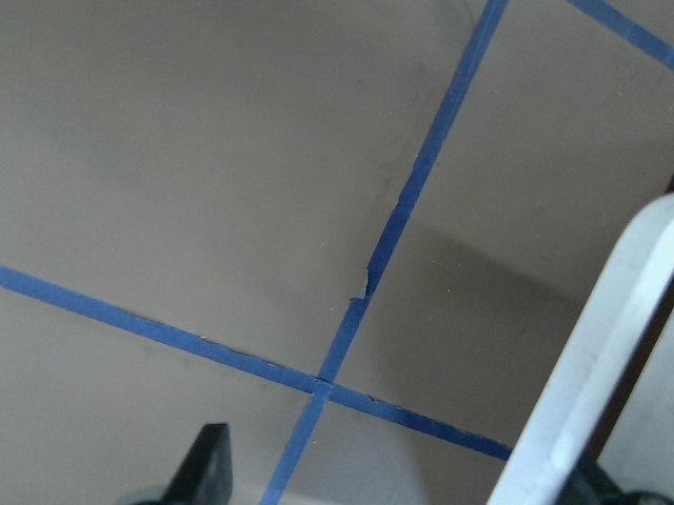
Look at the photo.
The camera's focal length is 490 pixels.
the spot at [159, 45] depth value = 22.2 cm
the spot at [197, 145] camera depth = 23.3 cm
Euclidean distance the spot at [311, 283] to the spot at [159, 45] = 13.4 cm
